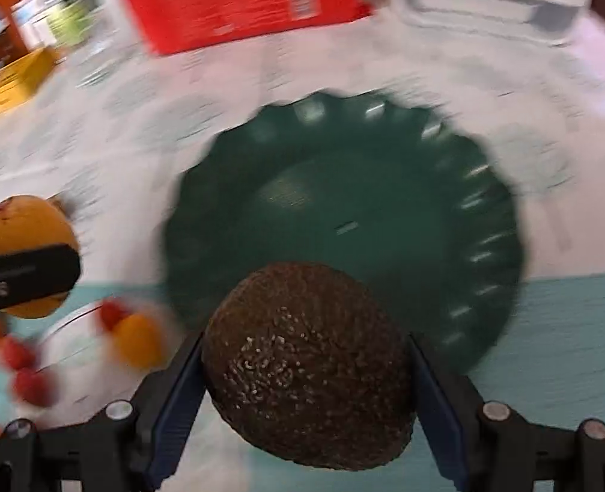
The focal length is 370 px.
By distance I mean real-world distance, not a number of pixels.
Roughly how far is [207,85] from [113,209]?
171 mm

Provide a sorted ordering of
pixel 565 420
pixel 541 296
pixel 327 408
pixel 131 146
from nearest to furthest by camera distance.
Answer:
pixel 327 408
pixel 565 420
pixel 541 296
pixel 131 146

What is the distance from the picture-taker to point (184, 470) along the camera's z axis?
186 millimetres

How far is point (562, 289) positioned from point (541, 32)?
0.350 m

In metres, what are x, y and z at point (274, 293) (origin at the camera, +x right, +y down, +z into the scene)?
(-0.008, 0.014, 0.111)

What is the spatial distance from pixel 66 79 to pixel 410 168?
0.544 meters

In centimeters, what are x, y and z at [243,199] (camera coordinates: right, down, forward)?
(-4.3, -3.4, 26.3)

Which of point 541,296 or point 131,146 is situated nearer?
point 541,296

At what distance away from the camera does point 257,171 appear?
272 mm

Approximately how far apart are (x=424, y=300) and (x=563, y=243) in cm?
12.4

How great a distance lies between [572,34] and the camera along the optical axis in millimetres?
314

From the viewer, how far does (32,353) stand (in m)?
0.228

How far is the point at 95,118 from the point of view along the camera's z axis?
0.375 m

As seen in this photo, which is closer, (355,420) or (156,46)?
(355,420)

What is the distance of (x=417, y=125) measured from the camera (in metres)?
0.264

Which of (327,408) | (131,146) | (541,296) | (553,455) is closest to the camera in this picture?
(553,455)

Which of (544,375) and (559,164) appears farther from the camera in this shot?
(559,164)

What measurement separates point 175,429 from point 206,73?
1.280 feet

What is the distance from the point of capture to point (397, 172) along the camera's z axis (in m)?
0.258

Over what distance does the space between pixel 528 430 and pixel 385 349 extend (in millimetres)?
49

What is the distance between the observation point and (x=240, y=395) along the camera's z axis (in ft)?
0.330

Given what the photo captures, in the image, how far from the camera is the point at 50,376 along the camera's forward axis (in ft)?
0.735

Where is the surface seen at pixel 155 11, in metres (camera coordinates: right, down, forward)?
(-0.175, -0.276, 0.345)
